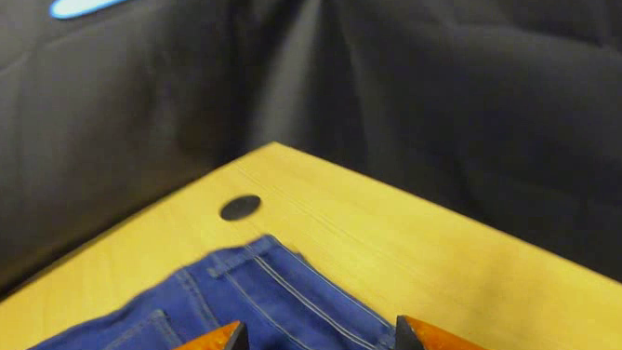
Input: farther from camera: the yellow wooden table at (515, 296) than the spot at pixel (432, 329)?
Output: yes
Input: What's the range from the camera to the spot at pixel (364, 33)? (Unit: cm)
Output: About 60.8 cm from the camera.
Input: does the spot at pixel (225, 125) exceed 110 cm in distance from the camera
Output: no
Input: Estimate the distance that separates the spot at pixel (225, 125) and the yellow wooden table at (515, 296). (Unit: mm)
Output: approx 497 mm
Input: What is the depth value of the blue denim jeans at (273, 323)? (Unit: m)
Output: That's 0.186 m.
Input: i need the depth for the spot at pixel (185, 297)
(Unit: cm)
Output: That's 22.1 cm.
